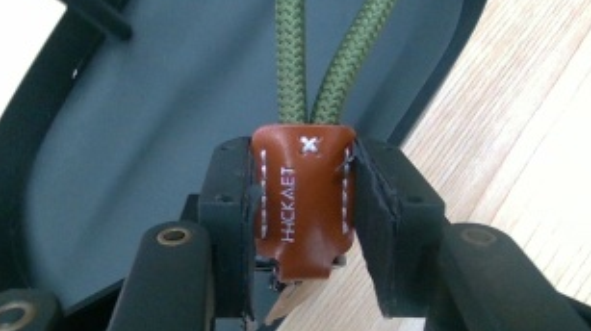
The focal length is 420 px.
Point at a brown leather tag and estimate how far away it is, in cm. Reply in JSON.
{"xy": [303, 231], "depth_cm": 10.0}
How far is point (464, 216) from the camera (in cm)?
20.3
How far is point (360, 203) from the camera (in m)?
0.097
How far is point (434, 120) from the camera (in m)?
0.203
